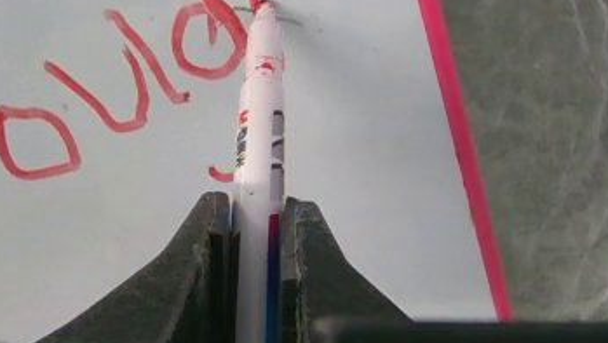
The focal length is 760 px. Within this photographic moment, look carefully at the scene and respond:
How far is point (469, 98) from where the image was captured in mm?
382

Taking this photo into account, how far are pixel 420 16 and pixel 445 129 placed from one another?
0.039 m

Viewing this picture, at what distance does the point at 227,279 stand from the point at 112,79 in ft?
0.265

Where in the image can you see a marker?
[260, 105]

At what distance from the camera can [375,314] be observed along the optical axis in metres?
0.090

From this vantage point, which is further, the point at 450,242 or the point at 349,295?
the point at 450,242

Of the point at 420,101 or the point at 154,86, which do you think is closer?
the point at 154,86

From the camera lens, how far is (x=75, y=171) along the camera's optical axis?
20.0 cm

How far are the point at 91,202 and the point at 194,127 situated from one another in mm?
36

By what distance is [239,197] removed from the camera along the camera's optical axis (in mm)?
140

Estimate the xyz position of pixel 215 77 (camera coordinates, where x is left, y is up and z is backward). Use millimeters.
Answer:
(23, 24, -193)

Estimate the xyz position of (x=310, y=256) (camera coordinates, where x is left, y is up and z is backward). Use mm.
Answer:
(-1, -12, -112)

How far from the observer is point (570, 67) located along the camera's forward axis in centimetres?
38.4

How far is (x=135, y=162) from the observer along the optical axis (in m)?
0.202

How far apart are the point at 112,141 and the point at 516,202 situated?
232 millimetres

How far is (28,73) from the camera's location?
18.0cm

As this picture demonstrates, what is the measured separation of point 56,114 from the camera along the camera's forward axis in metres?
0.188

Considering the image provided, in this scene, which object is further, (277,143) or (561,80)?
(561,80)
